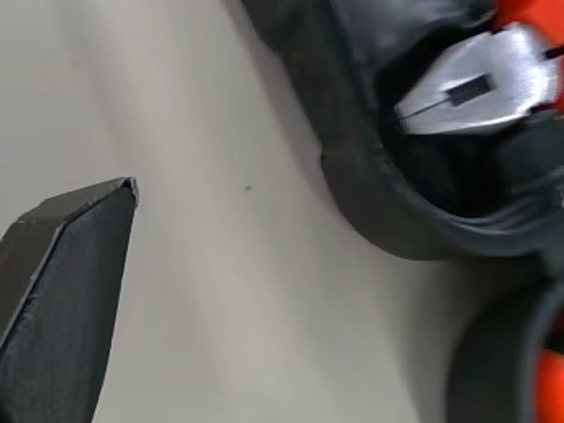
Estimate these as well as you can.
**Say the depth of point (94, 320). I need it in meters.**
0.08 m

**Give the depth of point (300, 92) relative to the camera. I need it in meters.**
0.14 m

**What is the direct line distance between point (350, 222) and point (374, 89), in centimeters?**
3 cm

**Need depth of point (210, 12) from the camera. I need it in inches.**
6 in

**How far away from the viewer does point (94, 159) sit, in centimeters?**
13 cm

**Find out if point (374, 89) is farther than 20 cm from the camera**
no

